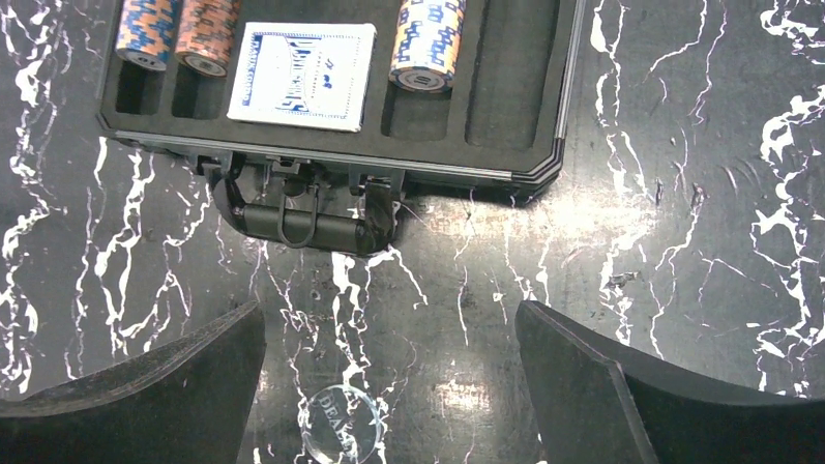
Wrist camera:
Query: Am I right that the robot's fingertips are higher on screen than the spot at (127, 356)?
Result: yes
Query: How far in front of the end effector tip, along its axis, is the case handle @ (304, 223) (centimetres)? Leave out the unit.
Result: 13.6
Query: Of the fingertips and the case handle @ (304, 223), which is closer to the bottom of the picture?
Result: the fingertips
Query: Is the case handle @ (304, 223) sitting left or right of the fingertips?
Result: left
